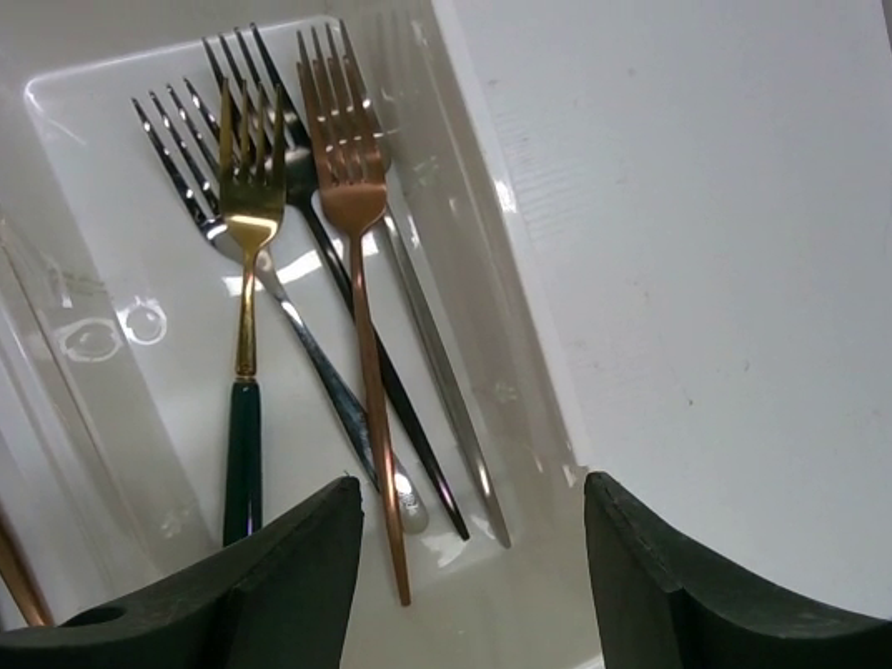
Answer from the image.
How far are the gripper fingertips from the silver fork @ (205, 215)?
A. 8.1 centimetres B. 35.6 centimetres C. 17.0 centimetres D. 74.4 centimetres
C
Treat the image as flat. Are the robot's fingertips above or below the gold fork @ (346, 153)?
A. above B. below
B
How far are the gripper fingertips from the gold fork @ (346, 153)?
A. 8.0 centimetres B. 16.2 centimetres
B
